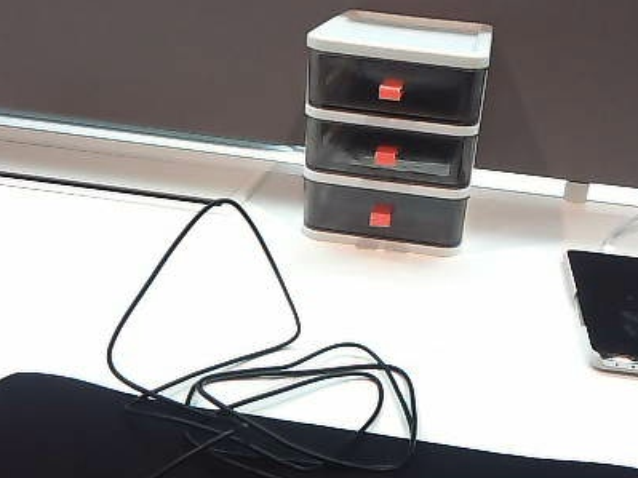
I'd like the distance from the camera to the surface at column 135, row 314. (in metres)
About 0.472 metres
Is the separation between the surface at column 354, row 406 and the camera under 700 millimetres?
Yes
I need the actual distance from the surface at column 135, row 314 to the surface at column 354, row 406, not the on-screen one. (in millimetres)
About 163 millimetres
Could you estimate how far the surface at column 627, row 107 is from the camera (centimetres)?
About 64.3 centimetres
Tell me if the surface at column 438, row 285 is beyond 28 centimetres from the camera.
Yes
